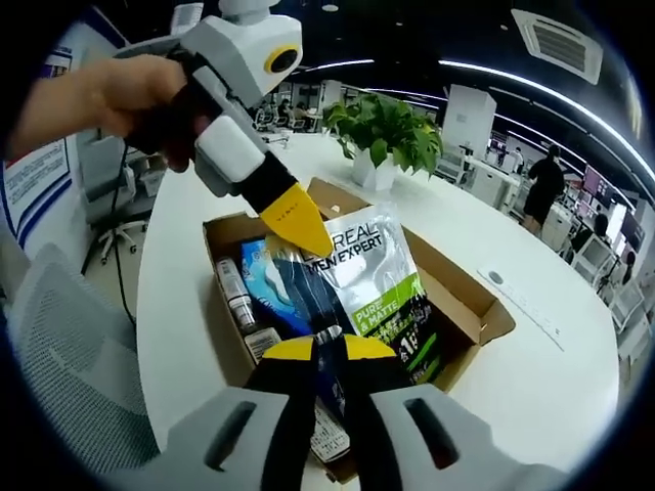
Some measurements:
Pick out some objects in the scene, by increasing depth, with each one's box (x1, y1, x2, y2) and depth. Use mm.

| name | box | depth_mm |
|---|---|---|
| silver green pouch | [273, 203, 439, 383] | 146 |
| white bottle | [217, 257, 259, 334] | 229 |
| blue packet | [242, 239, 312, 339] | 252 |
| cardboard box | [204, 179, 515, 483] | 334 |
| green potted plant | [323, 93, 443, 190] | 516 |
| white cabinet | [470, 168, 506, 209] | 2249 |

